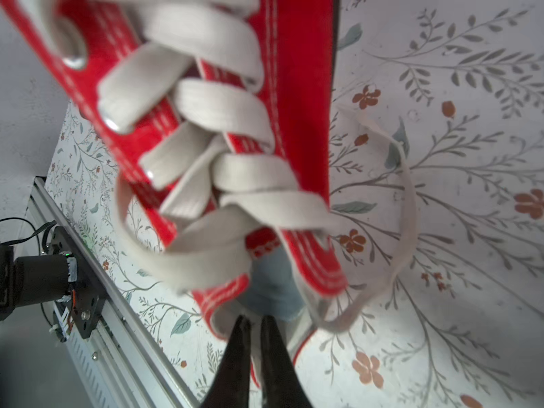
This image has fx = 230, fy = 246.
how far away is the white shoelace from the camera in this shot about 4.6 cm
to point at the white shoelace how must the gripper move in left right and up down 1.4 cm left / 9.6 cm up
